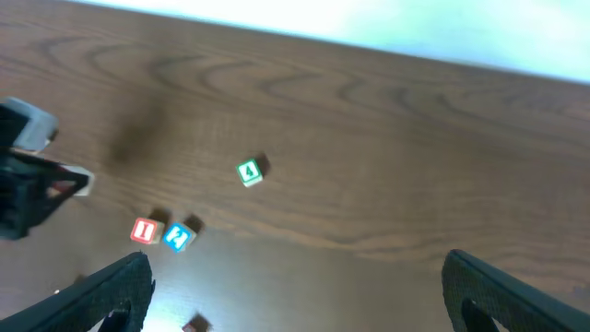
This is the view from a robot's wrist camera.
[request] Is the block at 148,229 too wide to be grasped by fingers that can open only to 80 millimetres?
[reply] No
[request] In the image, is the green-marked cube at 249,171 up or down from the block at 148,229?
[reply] up
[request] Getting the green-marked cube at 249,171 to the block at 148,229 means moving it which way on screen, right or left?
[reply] left
